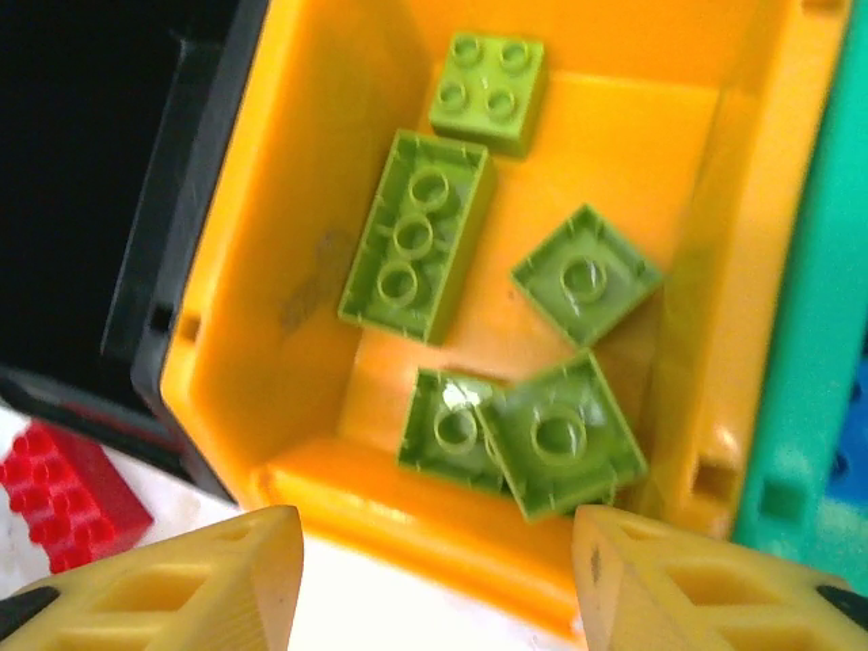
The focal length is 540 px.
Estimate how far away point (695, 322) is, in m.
0.107
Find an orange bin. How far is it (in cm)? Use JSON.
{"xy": [680, 115], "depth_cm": 17.1}
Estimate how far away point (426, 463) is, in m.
0.163
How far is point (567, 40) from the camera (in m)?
0.164
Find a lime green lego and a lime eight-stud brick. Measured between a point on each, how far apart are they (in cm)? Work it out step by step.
Lime green lego: pixel (431, 200), depth ≈ 17.6 cm
Lime eight-stud brick: pixel (444, 444), depth ≈ 15.9 cm
Gap in the image plane ≈ 7.7 cm
Depth gap = 17.6 − 15.9 = 1.7 cm
Total distance = √(gap in the image plane² + depth gap²) = √(7.7² + 1.7²) = 7.9 cm
